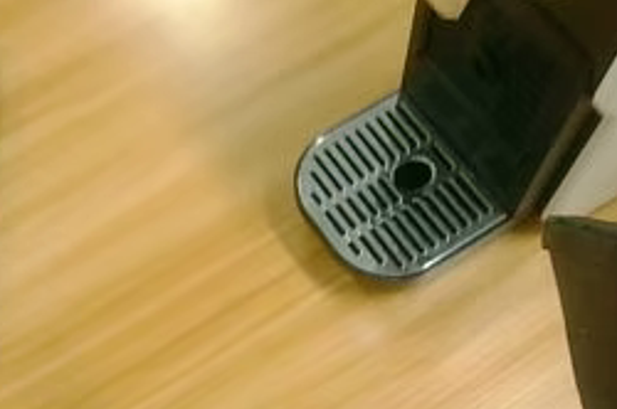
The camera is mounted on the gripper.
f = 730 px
Question: What gripper opening do I need for the drip tray (centimetres)?
Answer: 8.3 centimeters.

